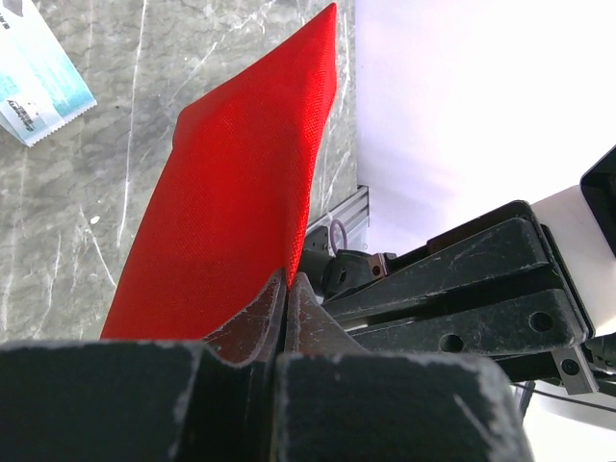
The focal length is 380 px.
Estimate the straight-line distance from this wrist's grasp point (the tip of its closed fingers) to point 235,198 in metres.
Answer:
0.044

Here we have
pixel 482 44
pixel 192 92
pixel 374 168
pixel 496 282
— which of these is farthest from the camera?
pixel 374 168

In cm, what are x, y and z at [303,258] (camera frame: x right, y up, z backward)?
(-0.4, -3.6, -54.8)

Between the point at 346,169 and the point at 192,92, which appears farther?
the point at 346,169

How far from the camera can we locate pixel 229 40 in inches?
15.58

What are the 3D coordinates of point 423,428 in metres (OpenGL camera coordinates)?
(0.009, -0.015, -0.030)

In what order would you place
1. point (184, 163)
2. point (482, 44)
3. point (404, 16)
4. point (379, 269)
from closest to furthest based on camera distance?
point (184, 163)
point (379, 269)
point (482, 44)
point (404, 16)

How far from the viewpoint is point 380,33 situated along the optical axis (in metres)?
0.653

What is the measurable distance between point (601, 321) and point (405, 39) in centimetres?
61.4

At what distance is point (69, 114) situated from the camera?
0.269m

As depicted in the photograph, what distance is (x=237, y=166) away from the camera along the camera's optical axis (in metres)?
0.164

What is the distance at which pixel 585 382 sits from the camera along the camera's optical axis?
14.1cm

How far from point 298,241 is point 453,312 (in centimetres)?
7.2

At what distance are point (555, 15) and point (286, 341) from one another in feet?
2.149

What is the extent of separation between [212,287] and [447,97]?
61.0 cm

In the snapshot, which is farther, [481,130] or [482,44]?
[481,130]

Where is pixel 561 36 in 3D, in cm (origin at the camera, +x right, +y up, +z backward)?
(36.3, 28.1, -53.0)

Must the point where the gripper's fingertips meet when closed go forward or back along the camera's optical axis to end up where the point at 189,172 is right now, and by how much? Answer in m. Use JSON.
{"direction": "forward", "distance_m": 0.019}

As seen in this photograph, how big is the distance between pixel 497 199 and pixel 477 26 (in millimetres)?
284

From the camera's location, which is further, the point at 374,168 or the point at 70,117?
the point at 374,168

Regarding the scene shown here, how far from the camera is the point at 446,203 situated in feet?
2.341

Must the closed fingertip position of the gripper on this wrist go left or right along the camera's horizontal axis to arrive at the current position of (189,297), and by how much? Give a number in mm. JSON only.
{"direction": "left", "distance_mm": 44}

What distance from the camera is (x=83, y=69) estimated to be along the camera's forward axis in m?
0.277

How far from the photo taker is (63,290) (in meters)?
0.292

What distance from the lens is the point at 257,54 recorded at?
0.436 metres

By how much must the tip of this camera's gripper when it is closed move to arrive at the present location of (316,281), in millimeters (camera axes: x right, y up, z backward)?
(19, -49, -376)

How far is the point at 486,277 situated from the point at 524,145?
0.561m
